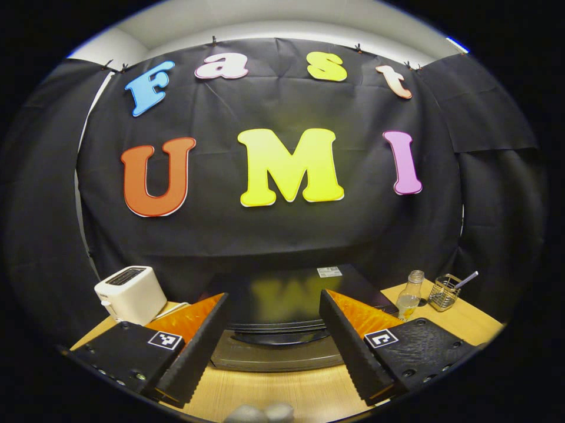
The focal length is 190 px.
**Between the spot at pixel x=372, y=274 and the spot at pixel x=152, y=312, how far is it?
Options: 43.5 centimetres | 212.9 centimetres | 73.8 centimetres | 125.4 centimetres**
73.8 centimetres

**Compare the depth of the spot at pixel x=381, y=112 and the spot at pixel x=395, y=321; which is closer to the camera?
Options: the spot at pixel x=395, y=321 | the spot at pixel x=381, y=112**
the spot at pixel x=395, y=321

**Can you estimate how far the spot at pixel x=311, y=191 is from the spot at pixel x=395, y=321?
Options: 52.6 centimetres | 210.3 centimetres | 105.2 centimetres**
52.6 centimetres

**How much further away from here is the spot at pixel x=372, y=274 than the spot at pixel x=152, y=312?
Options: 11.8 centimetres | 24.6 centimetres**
24.6 centimetres

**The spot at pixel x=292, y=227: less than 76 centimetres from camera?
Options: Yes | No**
Yes

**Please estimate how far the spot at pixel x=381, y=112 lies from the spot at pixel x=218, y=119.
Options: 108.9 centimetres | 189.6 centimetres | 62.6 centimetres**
62.6 centimetres

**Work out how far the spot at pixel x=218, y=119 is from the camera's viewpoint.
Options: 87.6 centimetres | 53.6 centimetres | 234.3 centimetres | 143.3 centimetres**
53.6 centimetres

